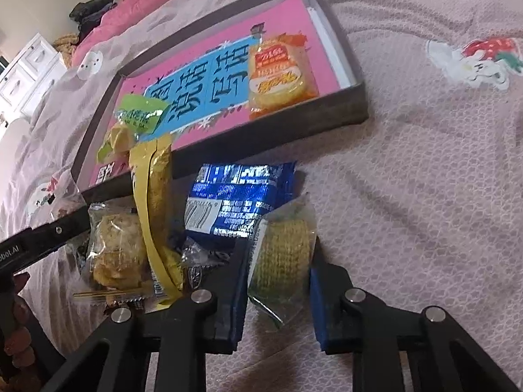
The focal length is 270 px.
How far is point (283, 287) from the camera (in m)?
0.101
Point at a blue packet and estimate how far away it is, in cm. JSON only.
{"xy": [238, 198], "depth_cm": 14.1}
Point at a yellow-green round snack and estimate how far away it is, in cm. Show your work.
Pixel: (284, 250)
Edges: (252, 252), (311, 264)
Apparent span = sqrt((311 - 252)^2 + (264 - 252)^2) = 60 px
Physical span ≈ 2.4 cm
Depth = focal length * physical span / apparent span = 270 * 2.4 / 60 = 10.8 cm
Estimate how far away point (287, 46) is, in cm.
18.6
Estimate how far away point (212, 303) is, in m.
0.075
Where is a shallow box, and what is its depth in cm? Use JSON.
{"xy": [351, 55], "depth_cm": 15.1}
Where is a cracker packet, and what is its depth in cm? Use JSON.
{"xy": [117, 245], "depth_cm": 14.3}
